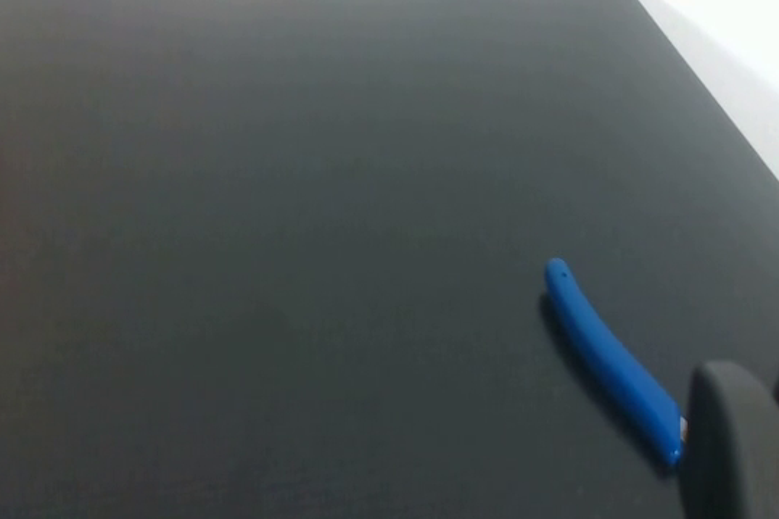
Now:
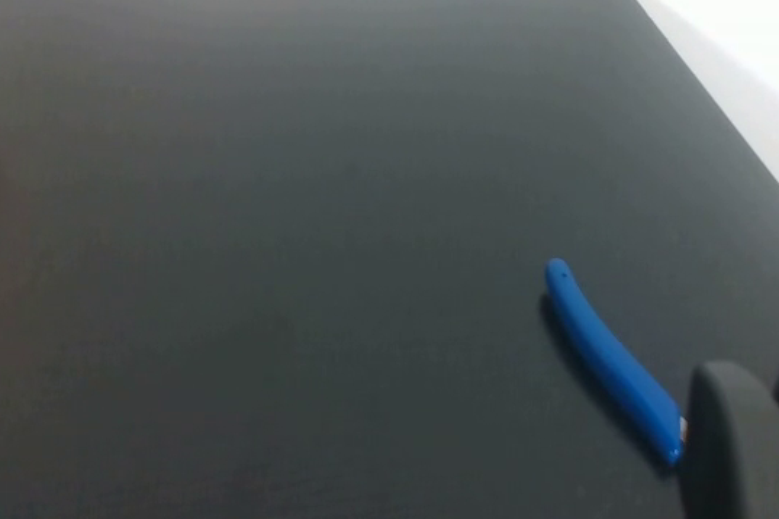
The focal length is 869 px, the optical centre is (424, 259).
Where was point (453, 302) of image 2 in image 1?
[452, 301]
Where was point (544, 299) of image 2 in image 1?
[544, 298]
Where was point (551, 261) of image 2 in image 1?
[551, 261]
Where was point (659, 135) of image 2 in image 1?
[659, 133]
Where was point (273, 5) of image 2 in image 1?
[272, 2]
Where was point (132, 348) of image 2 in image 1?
[129, 347]
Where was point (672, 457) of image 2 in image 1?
[672, 457]
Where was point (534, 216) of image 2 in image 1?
[534, 215]
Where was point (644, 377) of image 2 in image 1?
[644, 377]
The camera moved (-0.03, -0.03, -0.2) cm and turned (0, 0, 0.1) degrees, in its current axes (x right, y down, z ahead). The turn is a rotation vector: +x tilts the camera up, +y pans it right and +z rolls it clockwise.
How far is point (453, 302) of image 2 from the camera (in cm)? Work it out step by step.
In image 1: (452, 301)
Lens distortion: small
Corrected for the turn = (452, 301) rotated by (0, 0, -0.1) degrees = (452, 301)
Shift in x = 452 - 453 = -1 px, too small to triangulate
Depth by eye ~ 29.1 cm
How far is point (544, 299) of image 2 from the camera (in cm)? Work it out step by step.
In image 1: (544, 298)
Lens distortion: small
Corrected for the turn = (544, 298) rotated by (0, 0, -0.1) degrees = (544, 298)
Shift in y = 298 - 299 = -1 px, too small to triangulate
Depth by eye ~ 29.4 cm
